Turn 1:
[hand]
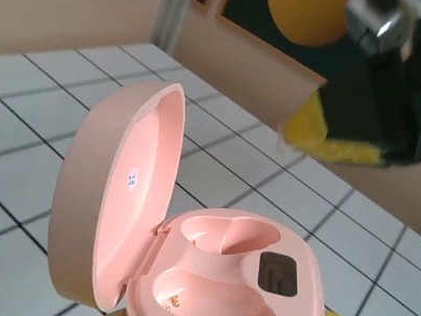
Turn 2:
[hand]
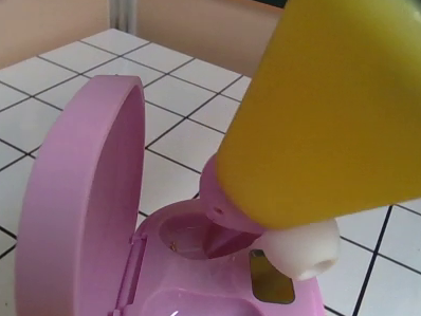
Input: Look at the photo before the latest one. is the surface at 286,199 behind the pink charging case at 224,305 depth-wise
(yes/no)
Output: Yes.
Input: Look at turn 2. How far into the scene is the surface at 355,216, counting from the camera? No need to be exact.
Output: Depth: 483 mm.
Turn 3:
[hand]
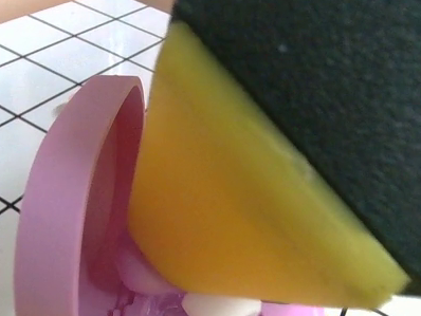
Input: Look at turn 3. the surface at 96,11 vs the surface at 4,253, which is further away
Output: the surface at 96,11
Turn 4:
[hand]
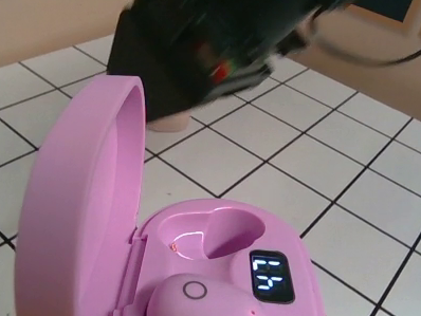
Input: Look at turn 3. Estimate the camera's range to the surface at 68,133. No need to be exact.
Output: I'd estimate 61 mm.
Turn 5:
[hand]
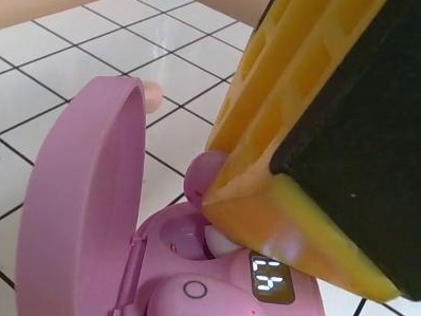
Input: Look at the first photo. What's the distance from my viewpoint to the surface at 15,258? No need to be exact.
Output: About 361 mm from the camera.
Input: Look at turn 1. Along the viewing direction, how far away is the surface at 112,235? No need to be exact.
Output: About 87 mm from the camera.
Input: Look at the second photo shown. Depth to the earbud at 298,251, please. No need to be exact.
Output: Its depth is about 67 mm.
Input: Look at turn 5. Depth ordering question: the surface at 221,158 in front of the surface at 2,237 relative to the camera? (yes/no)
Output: Yes.
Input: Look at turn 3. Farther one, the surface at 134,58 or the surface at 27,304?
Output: My answer is the surface at 134,58.
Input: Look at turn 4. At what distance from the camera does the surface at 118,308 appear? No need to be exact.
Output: The camera is 74 mm from the surface at 118,308.
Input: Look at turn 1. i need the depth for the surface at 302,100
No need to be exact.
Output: About 794 mm.
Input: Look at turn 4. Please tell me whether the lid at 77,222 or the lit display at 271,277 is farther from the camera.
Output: The lit display, by depth.
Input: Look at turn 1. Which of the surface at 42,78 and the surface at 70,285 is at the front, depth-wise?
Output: I'd say the surface at 70,285.
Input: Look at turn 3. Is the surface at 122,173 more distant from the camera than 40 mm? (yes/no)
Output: Yes.
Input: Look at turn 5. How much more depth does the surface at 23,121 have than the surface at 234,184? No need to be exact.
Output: 403 mm.
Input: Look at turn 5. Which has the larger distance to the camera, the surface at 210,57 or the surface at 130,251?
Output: I think the surface at 210,57.
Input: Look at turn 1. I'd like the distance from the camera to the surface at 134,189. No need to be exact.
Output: Its depth is about 99 mm.
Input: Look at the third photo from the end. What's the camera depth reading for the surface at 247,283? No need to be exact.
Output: Its depth is about 52 mm.
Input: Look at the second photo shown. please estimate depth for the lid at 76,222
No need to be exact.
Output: Close to 50 mm.
